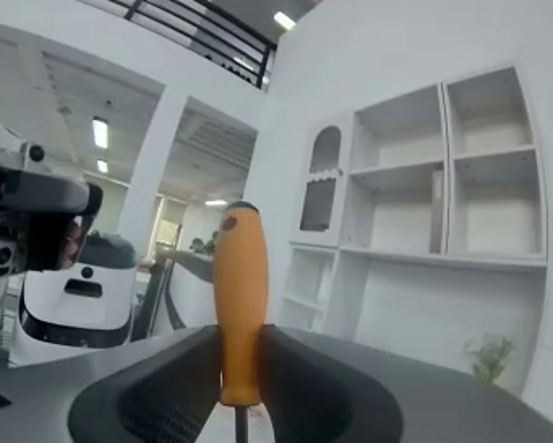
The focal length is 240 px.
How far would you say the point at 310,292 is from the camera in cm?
126.1

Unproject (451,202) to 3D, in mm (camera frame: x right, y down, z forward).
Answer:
(544, -52, 685)

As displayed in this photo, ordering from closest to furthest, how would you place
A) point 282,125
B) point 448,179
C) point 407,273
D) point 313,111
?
point 448,179 < point 407,273 < point 313,111 < point 282,125

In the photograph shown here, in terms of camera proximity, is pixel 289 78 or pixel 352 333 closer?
pixel 352 333

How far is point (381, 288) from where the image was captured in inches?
40.34

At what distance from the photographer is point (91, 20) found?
1204mm

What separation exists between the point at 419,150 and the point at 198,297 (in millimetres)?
1300

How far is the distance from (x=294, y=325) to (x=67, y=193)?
1200 millimetres

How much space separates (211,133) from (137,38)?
4.115 feet

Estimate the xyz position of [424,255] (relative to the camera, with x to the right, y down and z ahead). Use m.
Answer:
(0.452, 0.108, 0.704)

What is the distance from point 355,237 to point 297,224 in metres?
0.28

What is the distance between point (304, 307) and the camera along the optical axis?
3.994 feet

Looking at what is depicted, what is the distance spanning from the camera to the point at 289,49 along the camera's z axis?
2.20 metres

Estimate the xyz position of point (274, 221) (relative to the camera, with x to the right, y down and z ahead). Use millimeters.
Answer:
(-10, 1, 1704)

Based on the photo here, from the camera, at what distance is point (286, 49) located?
7.377 feet

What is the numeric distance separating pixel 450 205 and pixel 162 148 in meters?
1.80

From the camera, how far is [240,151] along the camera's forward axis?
290.1 centimetres

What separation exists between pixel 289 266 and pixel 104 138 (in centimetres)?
303.2

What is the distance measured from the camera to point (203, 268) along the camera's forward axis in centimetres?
129.4

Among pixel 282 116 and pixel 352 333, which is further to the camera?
pixel 282 116

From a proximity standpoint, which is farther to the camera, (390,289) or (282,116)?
(282,116)

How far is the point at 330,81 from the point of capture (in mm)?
1582

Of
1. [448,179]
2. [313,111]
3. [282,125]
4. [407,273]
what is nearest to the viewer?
[448,179]
